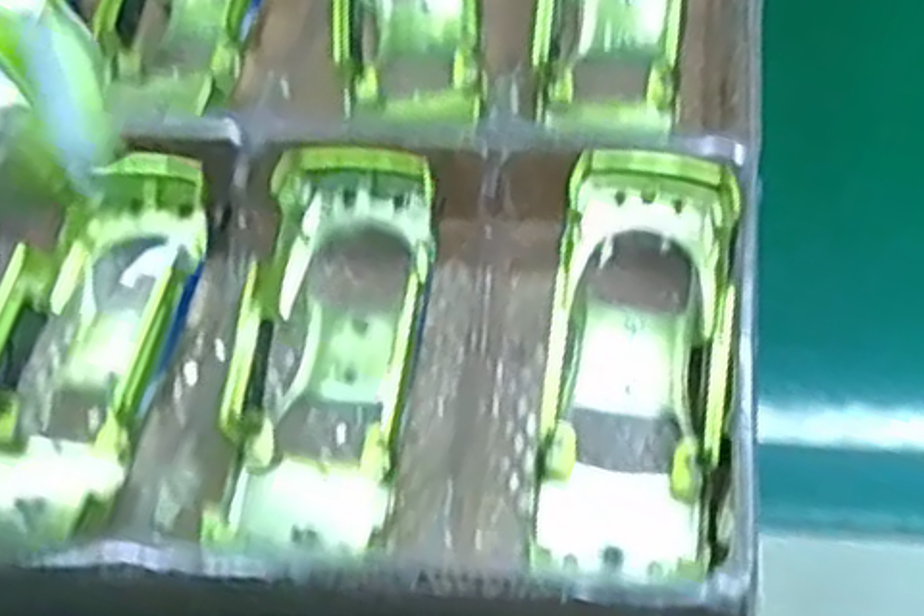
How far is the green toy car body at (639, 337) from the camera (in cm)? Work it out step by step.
Edges: (652, 150), (626, 577)
Real span ≈ 13.0 cm
Span in pixels = sqrt((652 - 626)^2 + (577 - 150)^2) = 428 px
Focal length ≈ 1220 px
Distance from the camera = focal length * real span / span in pixels = 1220 * 13.0 / 428 = 37.1 cm
